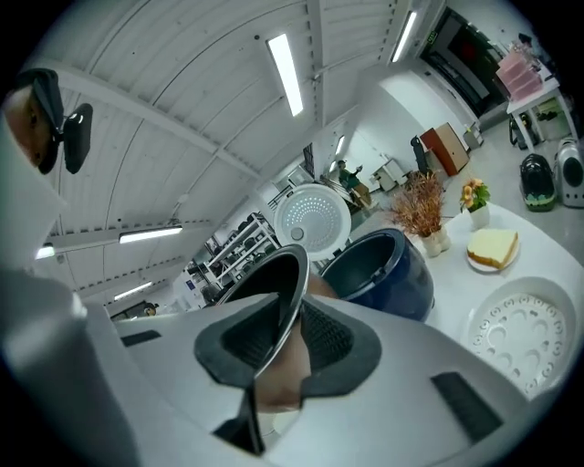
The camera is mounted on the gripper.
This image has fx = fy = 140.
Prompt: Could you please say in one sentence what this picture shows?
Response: A wide-angle view from a gripper at a white table in a large indoor workspace, with a dark blue round appliance, plants and a slice of bread in view.

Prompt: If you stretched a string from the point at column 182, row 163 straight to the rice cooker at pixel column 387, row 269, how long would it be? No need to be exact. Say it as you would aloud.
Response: Eight feet

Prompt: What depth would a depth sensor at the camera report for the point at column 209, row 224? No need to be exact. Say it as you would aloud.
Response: Eleven feet

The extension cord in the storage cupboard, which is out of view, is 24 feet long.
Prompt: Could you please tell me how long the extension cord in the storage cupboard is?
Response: 24 feet.

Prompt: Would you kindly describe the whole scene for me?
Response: A gripper with black pads is in the foreground of a fisheye view, over a white table holding a dark blue rounded cooker, a white perforated tray, a slice of bread on a plate, and plants in white vases. Behind it is a large room with a white ribbed ceiling, long strip lights and shelving. A person and various pieces of furniture can be seen in the background.

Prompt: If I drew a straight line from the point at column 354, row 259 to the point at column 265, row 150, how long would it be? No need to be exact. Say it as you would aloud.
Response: Ten feet

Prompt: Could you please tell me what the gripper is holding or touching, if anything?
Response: A dark, shiny metal pot.

